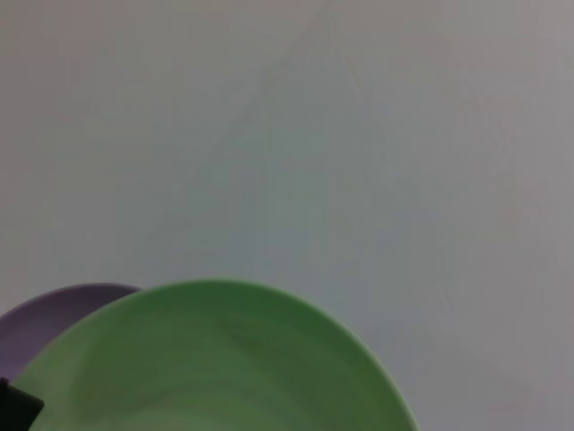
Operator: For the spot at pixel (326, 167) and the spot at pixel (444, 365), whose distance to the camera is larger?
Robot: spot at pixel (326, 167)
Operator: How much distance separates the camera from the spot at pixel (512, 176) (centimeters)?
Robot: 60.2
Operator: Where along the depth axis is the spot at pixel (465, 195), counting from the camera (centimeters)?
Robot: 60.1
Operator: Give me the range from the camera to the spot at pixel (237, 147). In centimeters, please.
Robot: 65.3
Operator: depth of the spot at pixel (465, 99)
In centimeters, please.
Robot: 64.4
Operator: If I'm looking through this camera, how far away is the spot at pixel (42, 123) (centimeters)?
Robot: 66.3
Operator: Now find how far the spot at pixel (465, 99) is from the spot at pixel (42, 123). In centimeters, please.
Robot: 50.7
